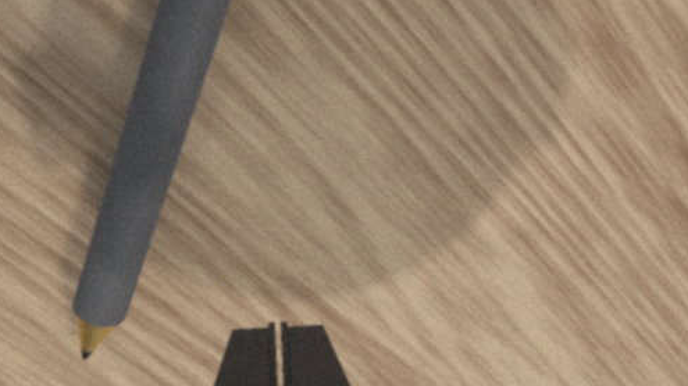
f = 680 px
Approach-axis distance from fingertips to the marker, please. Report lengths in cm. Just the number.
3.7
Please tell me if, in the camera image, the end effector must shift up or down to be aimed at the marker.
up
How far is it from the fingertips to pixel <396, 239>? Report lengths in cm. Just the number.
5.5
How far the fingers are from pixel <656, 204>? Report lengths in cm. Just the number.
9.2
Should the hand be moved left or right to match up with the marker?
left
